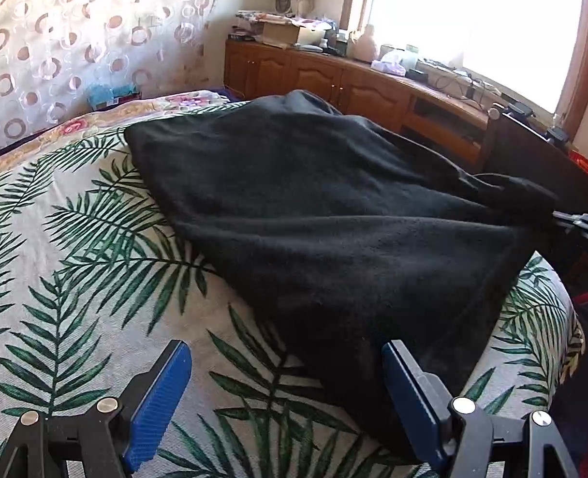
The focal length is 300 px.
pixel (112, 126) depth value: 914 millimetres
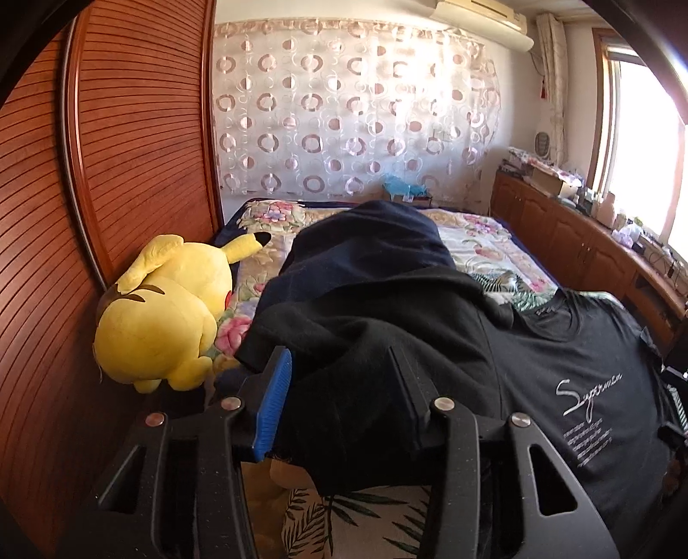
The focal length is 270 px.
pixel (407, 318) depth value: 171 millimetres
